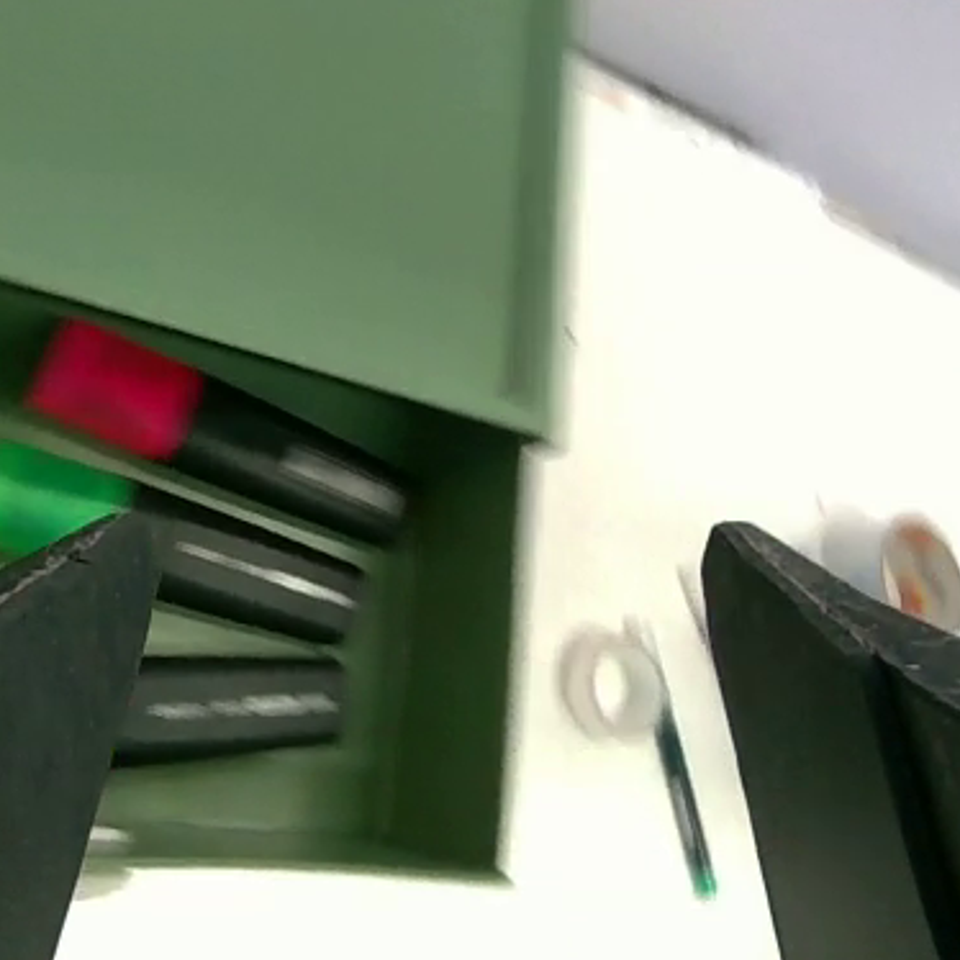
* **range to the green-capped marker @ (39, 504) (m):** 0.241
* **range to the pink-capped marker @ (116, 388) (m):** 0.254
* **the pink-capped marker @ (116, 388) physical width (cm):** 2.6
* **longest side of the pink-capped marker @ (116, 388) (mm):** 106
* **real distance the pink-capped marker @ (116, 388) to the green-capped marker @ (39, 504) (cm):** 3.4
